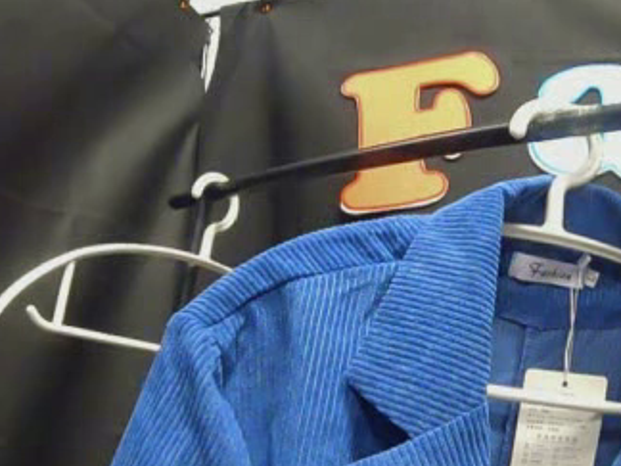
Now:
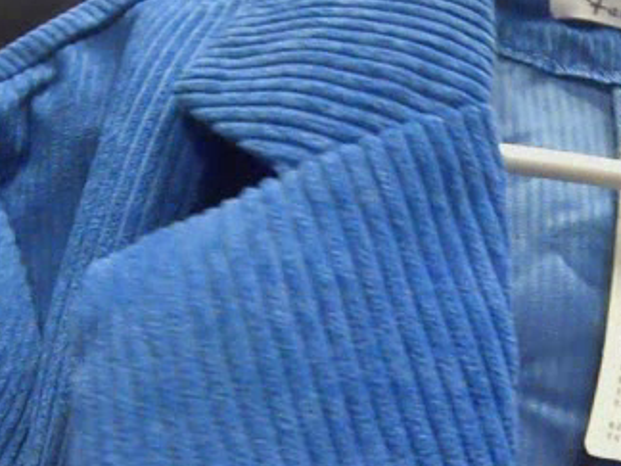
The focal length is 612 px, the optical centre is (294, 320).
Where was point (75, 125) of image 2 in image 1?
[268, 358]
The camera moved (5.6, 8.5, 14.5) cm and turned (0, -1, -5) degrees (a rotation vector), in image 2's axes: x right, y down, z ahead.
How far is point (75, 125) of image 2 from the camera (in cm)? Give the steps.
In image 1: (268, 358)
Lens distortion: too large to triangulate
Depth by eye: about 15.4 cm
